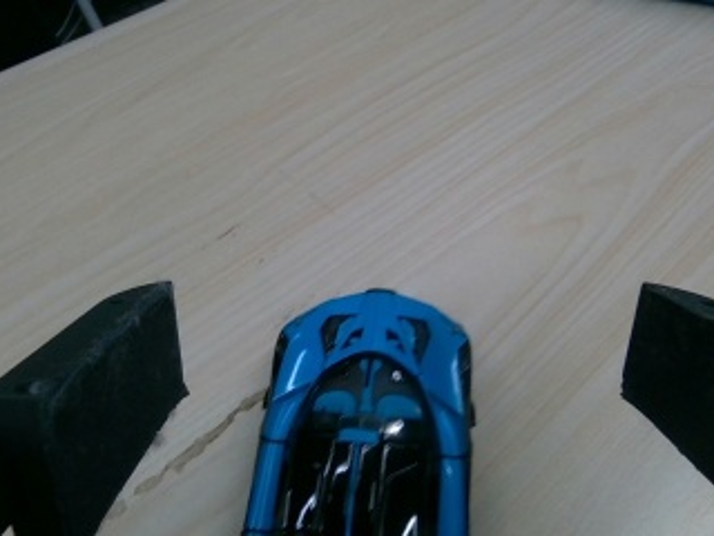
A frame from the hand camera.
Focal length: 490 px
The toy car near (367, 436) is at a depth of 0.14 metres.
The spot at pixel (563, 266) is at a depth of 0.20 metres.
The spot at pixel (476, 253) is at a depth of 0.21 metres.
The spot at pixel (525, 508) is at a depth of 0.15 metres.
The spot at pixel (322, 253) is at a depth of 0.22 metres.
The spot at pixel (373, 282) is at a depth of 0.21 metres.
